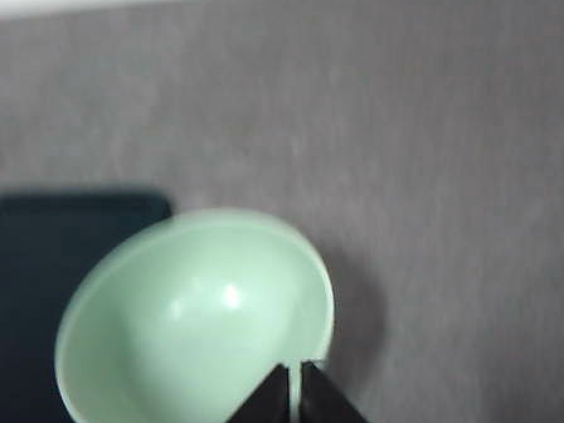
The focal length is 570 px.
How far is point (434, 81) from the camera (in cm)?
44.4
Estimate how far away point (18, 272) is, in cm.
38.9
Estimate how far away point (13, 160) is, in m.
0.48
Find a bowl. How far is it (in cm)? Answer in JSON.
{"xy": [215, 296], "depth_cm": 34.3}
